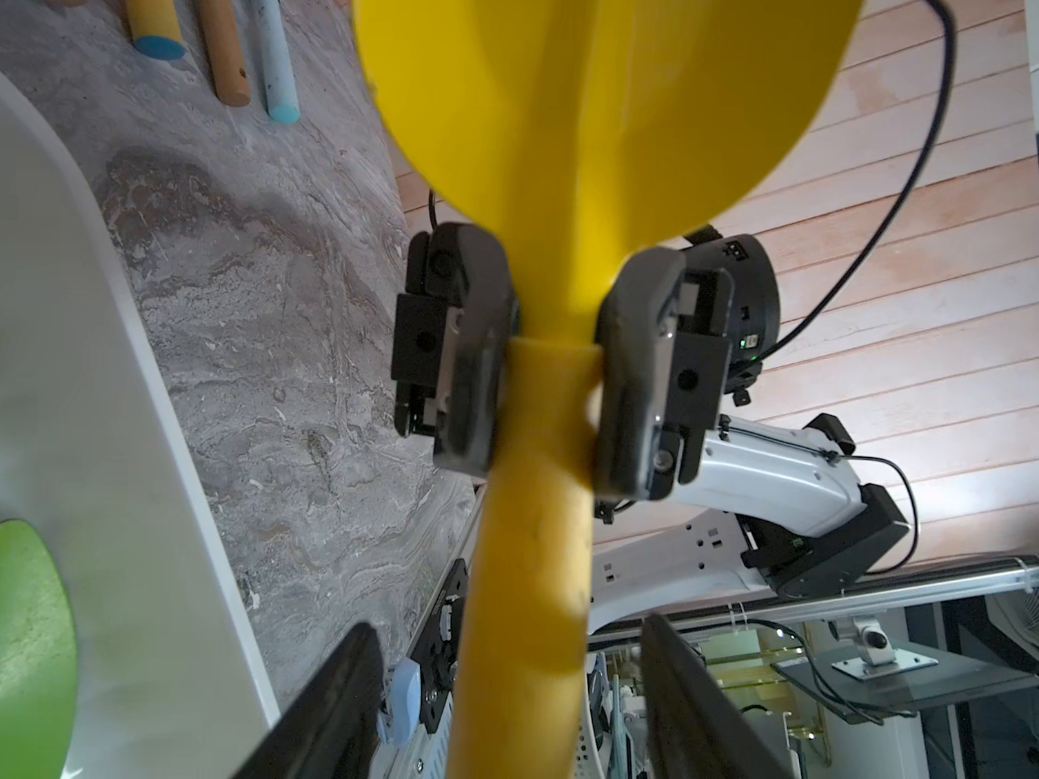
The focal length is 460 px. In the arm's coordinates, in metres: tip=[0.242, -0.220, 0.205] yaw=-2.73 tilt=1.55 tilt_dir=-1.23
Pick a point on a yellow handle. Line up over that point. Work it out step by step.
Yellow handle: at (528, 598)
Where the gripper would land: left of the image
Error right in the image ~ -0.011 m (measured in the arm's xy plane; from this camera angle, the point appears right of the landing spot)
Error up in the image ~ 0.000 m
Image right, in the arm's axes = (cos(yaw), sin(yaw)) = (cos(-2.73), sin(-2.73)) = (-0.916, -0.400)
Image up, in the arm's axes = (-sin(yaw), cos(yaw)) = (0.400, -0.916)
Move = error right * image right + error up * image up = -0.011 * (-0.916, -0.400) + 0.000 * (0.400, -0.916) = (0.010, 0.004) m
Target = tip + move = (0.242, -0.220) + (0.010, 0.004) = (0.252, -0.216) m
Length of the move = sqrt(0.010**2 + 0.004**2) = 0.011 m
Lined up already (within 0.02 m)? 0.011 < 0.02, so yes
